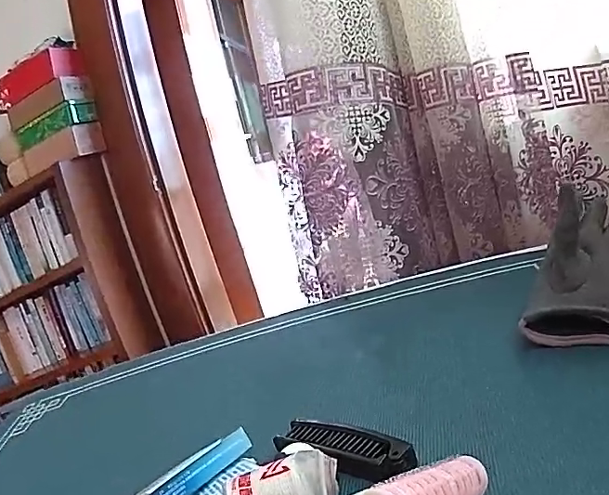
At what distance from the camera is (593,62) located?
0.58m

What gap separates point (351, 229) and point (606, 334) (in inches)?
13.18

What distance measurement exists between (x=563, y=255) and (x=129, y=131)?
4.482 feet

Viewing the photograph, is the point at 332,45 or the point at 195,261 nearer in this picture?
the point at 332,45

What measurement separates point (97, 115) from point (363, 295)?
4.042 ft

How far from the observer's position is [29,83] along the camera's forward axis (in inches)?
54.67

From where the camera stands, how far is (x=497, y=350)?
401 mm

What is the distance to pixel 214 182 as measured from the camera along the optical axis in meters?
2.58

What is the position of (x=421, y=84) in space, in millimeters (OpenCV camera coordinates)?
(126, -197, 651)

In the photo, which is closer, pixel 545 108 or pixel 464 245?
pixel 545 108

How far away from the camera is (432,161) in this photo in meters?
0.67

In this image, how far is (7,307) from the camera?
5.010 feet

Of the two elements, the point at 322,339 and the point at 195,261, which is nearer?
the point at 322,339

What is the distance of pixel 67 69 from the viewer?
1.44m

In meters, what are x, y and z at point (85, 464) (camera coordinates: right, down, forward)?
(-0.203, 0.173, 0.457)

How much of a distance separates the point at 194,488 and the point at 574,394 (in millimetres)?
240

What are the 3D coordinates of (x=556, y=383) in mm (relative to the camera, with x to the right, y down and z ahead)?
(161, 84, 332)

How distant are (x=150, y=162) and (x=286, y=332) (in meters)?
1.15

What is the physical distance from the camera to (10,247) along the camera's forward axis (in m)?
1.51

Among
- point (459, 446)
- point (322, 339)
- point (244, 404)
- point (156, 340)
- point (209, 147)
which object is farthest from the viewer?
point (209, 147)

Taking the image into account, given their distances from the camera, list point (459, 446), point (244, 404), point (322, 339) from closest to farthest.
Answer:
point (459, 446)
point (244, 404)
point (322, 339)

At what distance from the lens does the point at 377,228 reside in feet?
2.09

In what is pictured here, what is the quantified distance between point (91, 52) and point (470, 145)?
4.170ft
